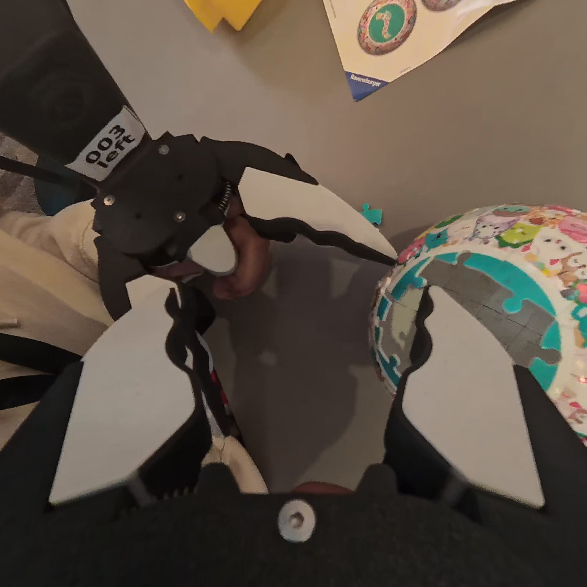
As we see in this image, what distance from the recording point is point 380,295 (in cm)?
15.7

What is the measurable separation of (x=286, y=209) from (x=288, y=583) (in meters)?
0.147

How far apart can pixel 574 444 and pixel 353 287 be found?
0.690ft

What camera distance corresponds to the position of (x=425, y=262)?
0.138 meters

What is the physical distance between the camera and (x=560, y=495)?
0.054m

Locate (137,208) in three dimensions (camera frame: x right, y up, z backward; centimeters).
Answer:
(-8.2, 4.5, -16.9)

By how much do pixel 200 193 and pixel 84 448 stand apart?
0.133 meters

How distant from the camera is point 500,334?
111 millimetres

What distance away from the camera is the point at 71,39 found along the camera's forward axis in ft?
0.338

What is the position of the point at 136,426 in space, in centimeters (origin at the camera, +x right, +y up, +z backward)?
(-3.4, -2.9, -6.7)

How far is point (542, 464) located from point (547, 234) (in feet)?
0.300

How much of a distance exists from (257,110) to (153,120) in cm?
14.4

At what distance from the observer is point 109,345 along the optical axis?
0.296ft

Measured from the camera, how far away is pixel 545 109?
0.684ft

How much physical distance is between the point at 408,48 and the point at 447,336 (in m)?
0.258

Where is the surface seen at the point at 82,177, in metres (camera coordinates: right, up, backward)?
(-0.109, 0.060, -0.167)

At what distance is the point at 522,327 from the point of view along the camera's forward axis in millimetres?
107

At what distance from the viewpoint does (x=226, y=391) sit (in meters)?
0.332
